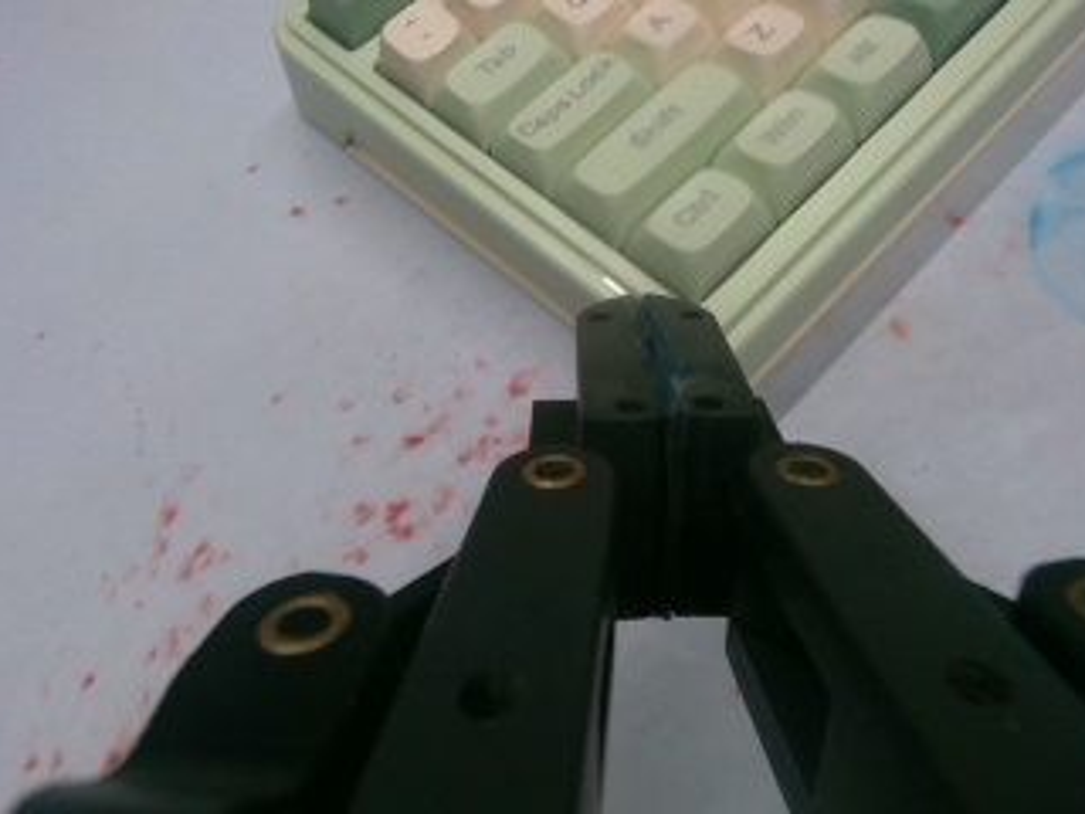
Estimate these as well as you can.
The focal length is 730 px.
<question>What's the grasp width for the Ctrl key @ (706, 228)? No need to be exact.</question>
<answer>2 centimetres.</answer>
